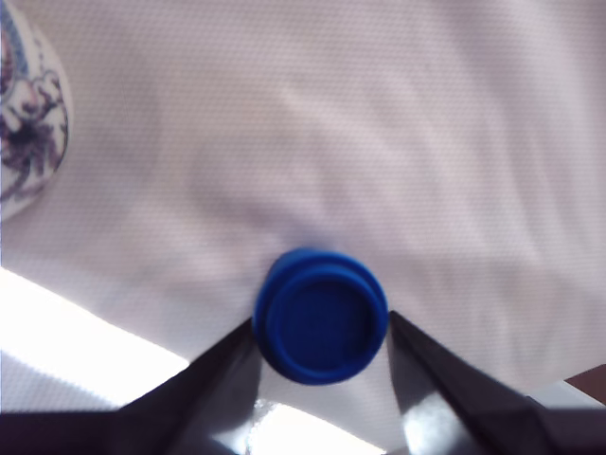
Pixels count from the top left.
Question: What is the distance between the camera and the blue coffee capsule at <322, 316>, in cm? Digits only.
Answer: 11.6

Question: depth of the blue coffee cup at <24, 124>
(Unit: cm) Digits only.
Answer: 9.5

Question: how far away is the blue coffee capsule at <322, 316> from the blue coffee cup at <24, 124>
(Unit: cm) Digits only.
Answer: 8.4

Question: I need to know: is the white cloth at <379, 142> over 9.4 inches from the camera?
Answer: no

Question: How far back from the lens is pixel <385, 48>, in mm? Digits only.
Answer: 145

